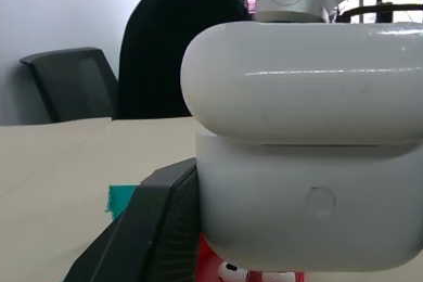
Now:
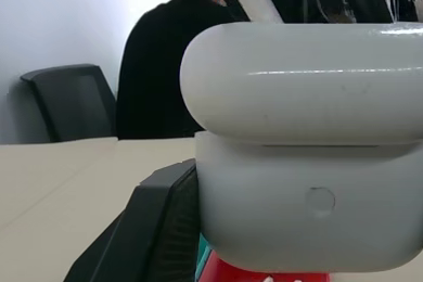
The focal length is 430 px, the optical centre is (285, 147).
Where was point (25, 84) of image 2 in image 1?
[25, 67]
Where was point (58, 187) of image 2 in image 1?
[48, 165]
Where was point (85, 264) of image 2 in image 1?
on the gripper
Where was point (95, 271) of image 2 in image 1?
on the gripper
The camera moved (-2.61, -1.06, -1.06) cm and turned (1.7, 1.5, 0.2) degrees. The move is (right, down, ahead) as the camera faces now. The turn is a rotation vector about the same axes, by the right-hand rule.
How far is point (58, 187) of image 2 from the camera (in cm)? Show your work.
Match in image 1: (48, 165)
Lens distortion: small
With the camera's turn undone = (48, 165) rotated by (-1.7, -1.5, -0.2) degrees = (33, 179)
Disparity in x = 33 − 58 = -25 px
Pixels from centre = 33 − 285 = -252 px
Depth = (focal length × move right − pixels from centre × move ahead) / disparity = (430 × (-2.61) − (-252) × (-1.06)) / (-25) = (-1122.3 − 267.12) / (-25) = -1389.42 / (-25) = 55.6 cm
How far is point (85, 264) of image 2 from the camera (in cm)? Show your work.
Match in image 1: it moves with the camera, so can't triangulate
Depth by eye ≈ 6.5 cm
